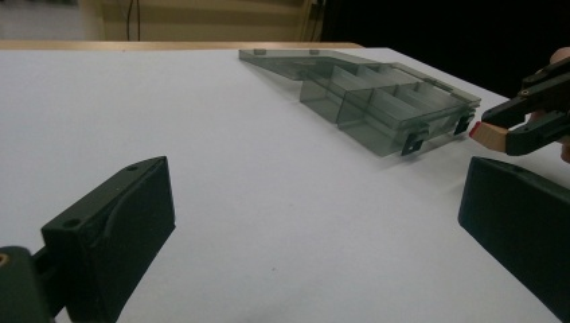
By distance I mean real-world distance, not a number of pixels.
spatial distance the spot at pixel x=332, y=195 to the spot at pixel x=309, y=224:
38 millimetres
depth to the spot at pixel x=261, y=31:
1778 millimetres
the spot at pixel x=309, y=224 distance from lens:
190 millimetres
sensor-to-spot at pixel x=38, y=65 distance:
288 millimetres
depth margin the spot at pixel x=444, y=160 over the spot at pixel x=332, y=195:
82 millimetres
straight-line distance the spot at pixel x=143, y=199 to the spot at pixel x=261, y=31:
1887 millimetres
